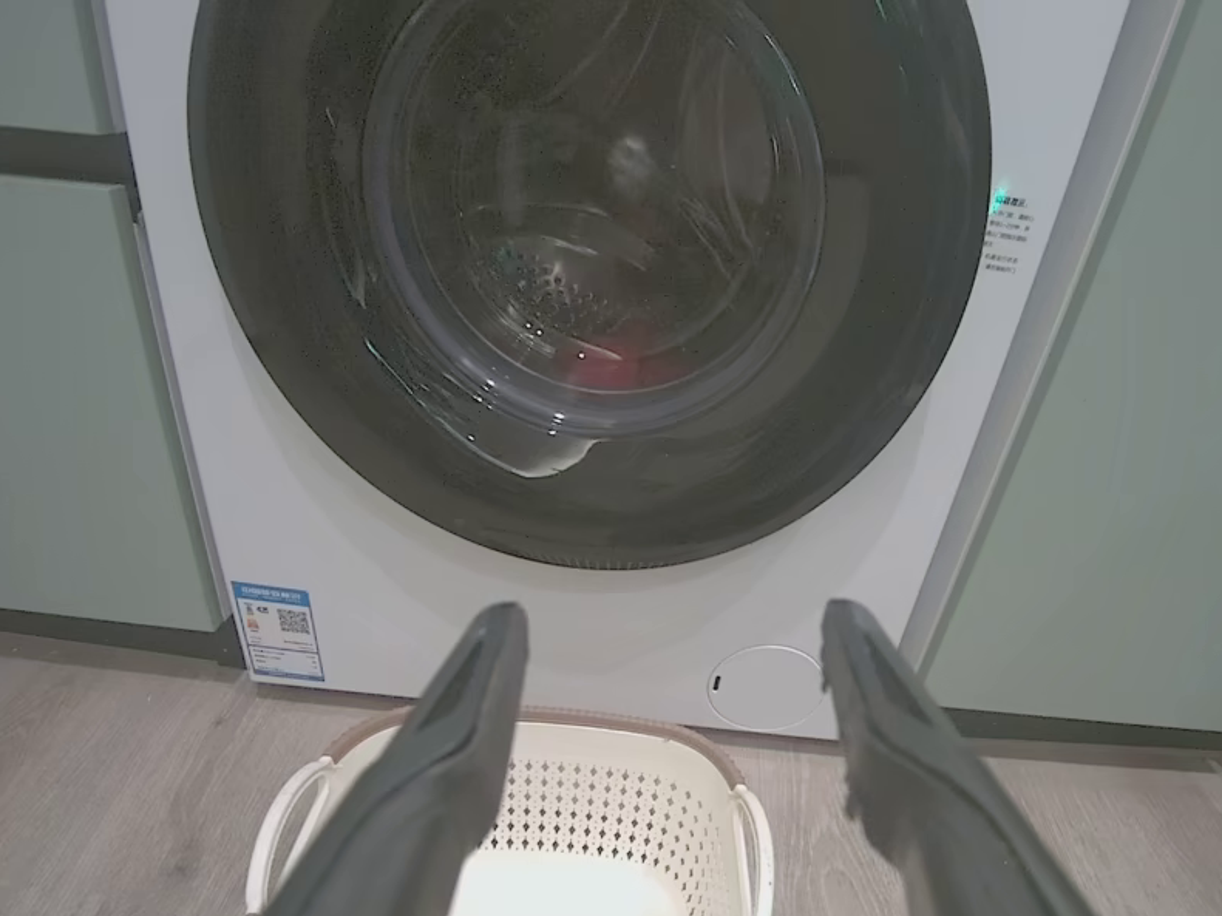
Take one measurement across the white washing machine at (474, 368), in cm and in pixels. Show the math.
True span: about 61.6 cm
Opposite edges: (172, 368), (998, 368)
Span in pixels = 998 - 172 = 826 px
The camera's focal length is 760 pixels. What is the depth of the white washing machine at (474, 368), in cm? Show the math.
Distance from the camera = focal length * true span / span in pixels = 760 * 61.6 / 826 = 56.7 cm
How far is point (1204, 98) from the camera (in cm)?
46.0
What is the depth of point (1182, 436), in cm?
59.3
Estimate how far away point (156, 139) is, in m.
0.475
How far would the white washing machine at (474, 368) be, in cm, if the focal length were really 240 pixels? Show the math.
Distance from the camera = focal length * true span / span in pixels = 240 * 61.6 / 826 = 17.9 cm
